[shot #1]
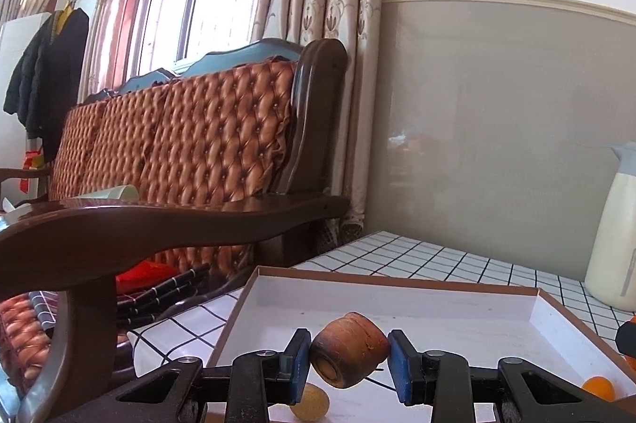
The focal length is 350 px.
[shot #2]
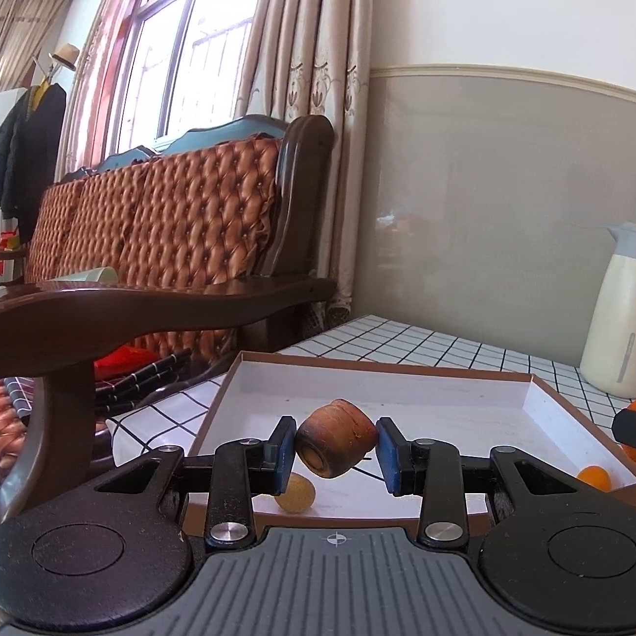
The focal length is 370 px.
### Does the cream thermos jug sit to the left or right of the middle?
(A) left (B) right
B

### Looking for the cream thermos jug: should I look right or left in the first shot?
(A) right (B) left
A

